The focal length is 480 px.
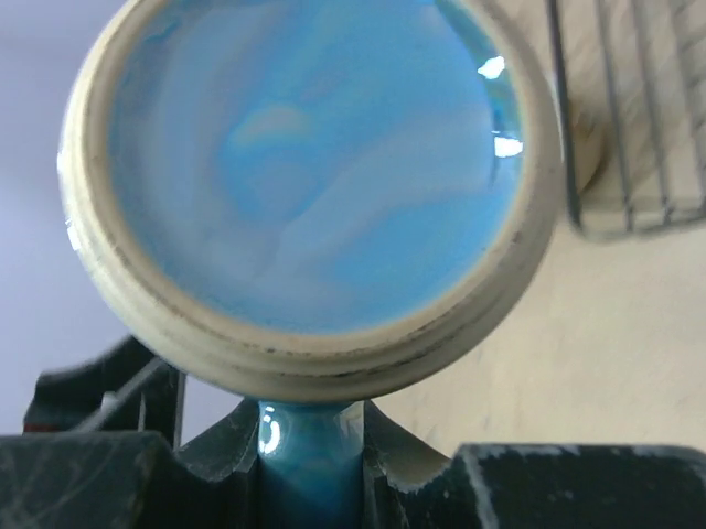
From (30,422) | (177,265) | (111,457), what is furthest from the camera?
(30,422)

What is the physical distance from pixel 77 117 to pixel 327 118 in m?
0.04

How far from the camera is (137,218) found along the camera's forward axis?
7.1 centimetres

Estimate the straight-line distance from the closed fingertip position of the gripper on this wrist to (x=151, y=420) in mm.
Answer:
190

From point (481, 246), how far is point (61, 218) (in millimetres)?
803

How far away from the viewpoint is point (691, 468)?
3.3 cm

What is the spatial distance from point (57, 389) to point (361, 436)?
35.7cm

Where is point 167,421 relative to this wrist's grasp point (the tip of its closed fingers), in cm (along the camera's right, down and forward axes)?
(-10.3, 6.1, 14.5)

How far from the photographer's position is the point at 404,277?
78mm

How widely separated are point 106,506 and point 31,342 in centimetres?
79.7

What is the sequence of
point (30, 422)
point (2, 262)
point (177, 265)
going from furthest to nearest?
point (2, 262)
point (30, 422)
point (177, 265)

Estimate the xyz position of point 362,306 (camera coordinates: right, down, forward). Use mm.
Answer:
(1, 7, 74)

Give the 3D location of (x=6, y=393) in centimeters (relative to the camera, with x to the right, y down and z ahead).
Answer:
(-49.9, 18.6, 64.4)

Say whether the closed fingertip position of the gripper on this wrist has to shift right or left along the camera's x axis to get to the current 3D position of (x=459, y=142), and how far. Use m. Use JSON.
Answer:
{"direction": "right", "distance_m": 0.032}

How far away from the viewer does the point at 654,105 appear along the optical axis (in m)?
0.38

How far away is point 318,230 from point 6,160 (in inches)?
32.95

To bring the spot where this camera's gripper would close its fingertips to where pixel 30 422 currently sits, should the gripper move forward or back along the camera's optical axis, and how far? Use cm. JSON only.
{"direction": "forward", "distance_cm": 19.2}

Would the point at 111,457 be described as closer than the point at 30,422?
Yes

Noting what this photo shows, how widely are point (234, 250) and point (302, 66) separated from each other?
3.5cm

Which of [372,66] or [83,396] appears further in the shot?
[83,396]

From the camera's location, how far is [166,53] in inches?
3.07

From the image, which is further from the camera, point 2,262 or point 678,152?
point 2,262

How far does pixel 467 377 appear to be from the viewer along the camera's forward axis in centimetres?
53.9

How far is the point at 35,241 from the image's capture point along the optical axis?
69.9 cm

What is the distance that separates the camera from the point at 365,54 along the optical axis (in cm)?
8.5

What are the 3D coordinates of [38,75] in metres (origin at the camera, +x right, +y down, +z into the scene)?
(-0.516, -0.310, 0.744)

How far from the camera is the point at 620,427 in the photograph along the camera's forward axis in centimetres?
36.6
